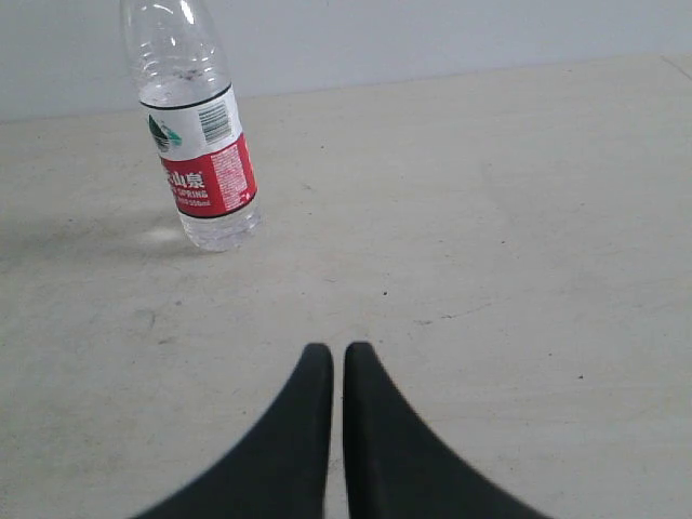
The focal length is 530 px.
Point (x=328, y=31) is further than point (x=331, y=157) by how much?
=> 8.8 cm.
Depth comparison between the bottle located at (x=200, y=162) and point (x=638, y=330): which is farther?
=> The bottle located at (x=200, y=162).
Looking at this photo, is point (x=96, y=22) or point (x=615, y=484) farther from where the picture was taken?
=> Point (x=96, y=22).
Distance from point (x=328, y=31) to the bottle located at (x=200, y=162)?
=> 31.0 cm.
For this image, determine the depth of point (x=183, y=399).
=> 31.8 cm.
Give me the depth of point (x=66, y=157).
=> 58.6 cm.
